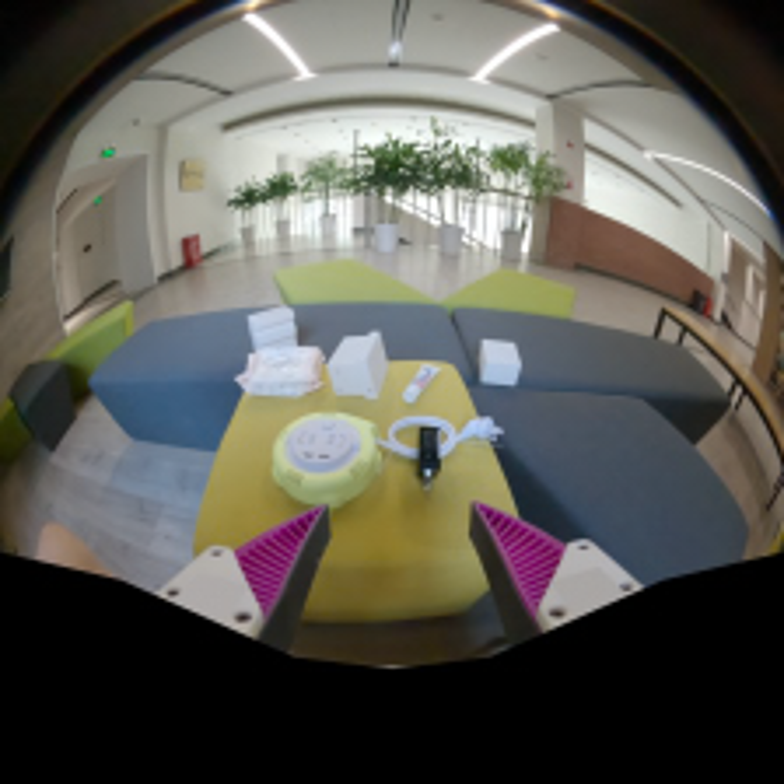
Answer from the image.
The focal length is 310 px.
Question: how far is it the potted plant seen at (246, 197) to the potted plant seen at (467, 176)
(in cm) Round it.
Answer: 418 centimetres

